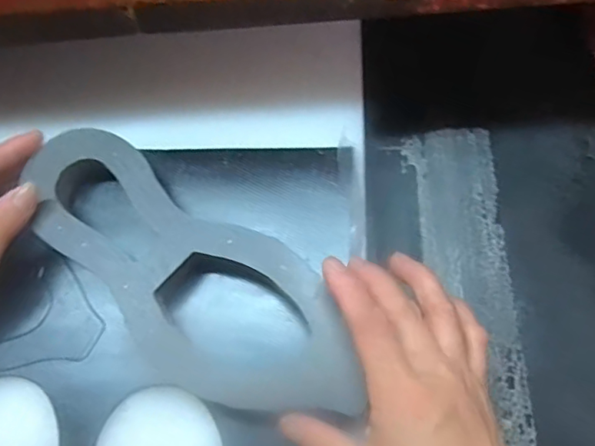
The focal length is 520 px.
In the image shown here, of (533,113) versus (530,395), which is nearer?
(530,395)

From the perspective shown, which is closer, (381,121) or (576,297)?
(576,297)

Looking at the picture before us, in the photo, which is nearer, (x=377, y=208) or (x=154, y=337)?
(x=154, y=337)

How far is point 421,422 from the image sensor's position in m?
0.23

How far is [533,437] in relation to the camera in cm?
30.5

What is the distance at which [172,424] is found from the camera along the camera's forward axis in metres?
0.29

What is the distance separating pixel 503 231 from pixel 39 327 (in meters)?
0.30

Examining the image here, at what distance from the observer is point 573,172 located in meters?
0.37

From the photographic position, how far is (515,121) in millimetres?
392

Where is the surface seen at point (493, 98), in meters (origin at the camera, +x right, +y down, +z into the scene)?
(0.148, -0.095, 0.397)

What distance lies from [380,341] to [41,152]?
246 mm

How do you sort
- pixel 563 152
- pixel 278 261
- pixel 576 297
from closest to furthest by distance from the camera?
pixel 278 261 → pixel 576 297 → pixel 563 152

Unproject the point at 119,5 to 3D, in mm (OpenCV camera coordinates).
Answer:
(-106, -129, 311)

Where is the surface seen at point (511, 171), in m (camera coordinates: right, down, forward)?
(0.152, -0.036, 0.373)

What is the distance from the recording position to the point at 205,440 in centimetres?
28.7

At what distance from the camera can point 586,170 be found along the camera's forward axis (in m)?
0.37

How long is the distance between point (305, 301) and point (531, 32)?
11.26 inches

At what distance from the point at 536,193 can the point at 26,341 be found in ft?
1.14

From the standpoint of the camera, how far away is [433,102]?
39.8 cm

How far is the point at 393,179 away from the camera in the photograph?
14.88 inches

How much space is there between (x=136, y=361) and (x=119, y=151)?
129 mm

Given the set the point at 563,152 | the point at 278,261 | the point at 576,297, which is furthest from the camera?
the point at 563,152

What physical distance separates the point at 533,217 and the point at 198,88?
0.25 m
